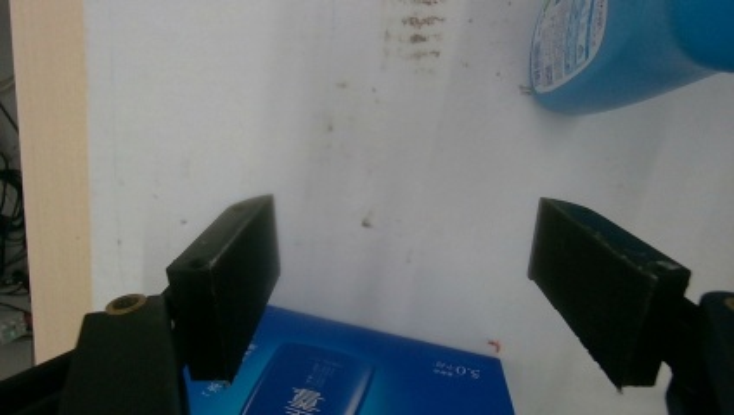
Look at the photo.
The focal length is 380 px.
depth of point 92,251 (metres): 0.34
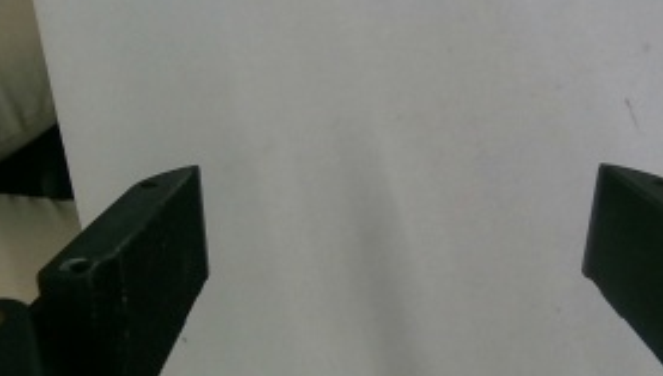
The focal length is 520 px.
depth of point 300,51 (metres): 0.23
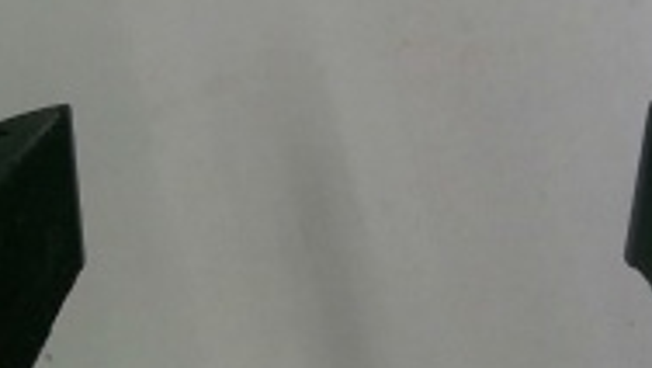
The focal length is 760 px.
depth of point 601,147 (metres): 0.22
